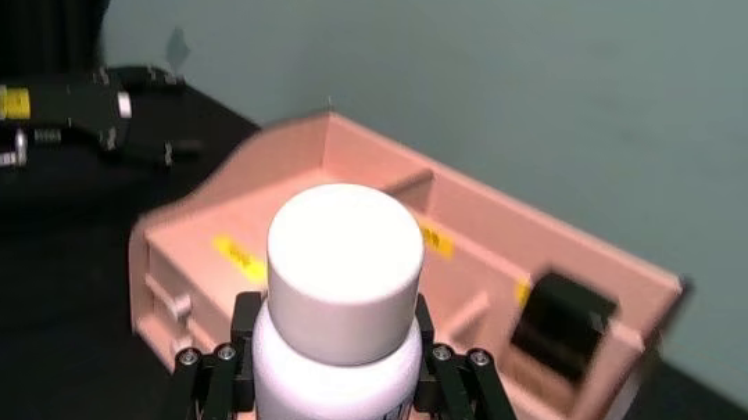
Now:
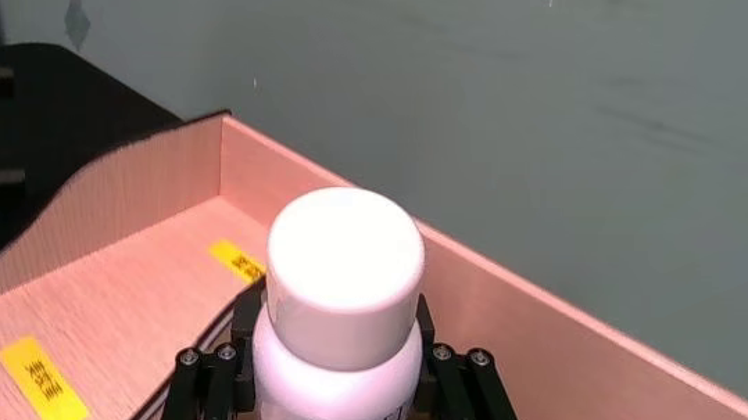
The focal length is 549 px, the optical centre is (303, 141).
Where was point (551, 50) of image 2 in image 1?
[554, 76]
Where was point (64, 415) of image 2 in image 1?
[256, 274]
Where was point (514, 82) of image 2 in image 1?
[528, 98]
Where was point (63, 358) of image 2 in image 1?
[248, 248]
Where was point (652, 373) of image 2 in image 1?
[597, 253]
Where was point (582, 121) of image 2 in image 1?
[575, 126]
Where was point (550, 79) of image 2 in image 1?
[553, 97]
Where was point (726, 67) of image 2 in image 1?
[666, 89]
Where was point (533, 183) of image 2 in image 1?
[542, 171]
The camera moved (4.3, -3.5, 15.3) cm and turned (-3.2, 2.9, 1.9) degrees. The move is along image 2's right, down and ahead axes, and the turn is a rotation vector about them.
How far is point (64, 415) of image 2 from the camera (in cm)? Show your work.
In image 1: (256, 274)
Lens distortion: small
Corrected for the turn = (256, 274) rotated by (3.2, -2.9, -1.9) degrees = (233, 244)
Parallax in y = 244 − 415 = -171 px
Pixels from centre = 244 − 141 = 103 px
Depth = (focal length × move down − pixels from centre × move ahead) / parallax = (549 × (-3.5) − 103 × 15.3) / (-171) = (-1921.5 − 1575.9) / (-171) = -3497.4 / (-171) = 20.5 cm
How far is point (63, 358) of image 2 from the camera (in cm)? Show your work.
In image 1: (248, 248)
Lens distortion: small
Corrected for the turn = (248, 248) rotated by (3.2, -2.9, -1.9) degrees = (223, 219)
Parallax in x = 223 − 63 = 160 px
Pixels from centre = 223 − 303 = -80 px
Depth = (focal length × move right − pixels from centre × move ahead) / parallax = (549 × 4.3 − (-80) × 15.3) / 160 = (2360.7 − (-1224)) / 160 = 3584.7 / 160 = 22.4 cm
